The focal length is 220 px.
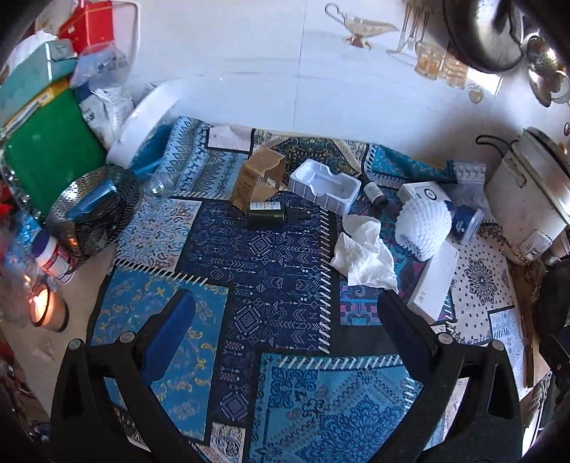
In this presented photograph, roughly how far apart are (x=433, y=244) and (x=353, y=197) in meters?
0.152

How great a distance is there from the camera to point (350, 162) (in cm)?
44.4

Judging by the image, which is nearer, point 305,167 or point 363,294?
point 363,294

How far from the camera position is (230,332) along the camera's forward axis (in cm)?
22.7

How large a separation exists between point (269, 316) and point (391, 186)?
0.365 m

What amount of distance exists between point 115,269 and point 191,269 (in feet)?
0.437

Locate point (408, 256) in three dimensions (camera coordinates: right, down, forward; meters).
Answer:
(0.196, 0.043, 0.309)

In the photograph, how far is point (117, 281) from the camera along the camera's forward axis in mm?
245

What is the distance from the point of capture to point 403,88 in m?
0.289

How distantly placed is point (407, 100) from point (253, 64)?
0.926ft

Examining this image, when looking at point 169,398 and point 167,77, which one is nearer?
point 169,398

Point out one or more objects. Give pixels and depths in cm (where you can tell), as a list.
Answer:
- lit candle (45, 308)
- white foam fruit net (422, 226)
- crumpled white tissue (363, 255): 26.7 cm
- torn brown cardboard carton (258, 180): 32.2 cm
- long flat white box (435, 281): 25.3 cm
- white plastic tray insert (324, 185): 37.7 cm

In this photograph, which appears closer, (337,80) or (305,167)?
(337,80)

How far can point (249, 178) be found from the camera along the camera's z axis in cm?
32.4

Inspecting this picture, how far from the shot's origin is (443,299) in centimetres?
23.7

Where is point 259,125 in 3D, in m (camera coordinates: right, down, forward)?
(-0.051, -0.208, 0.397)

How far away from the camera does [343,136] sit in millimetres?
390

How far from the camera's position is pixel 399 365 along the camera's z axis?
7.74 inches
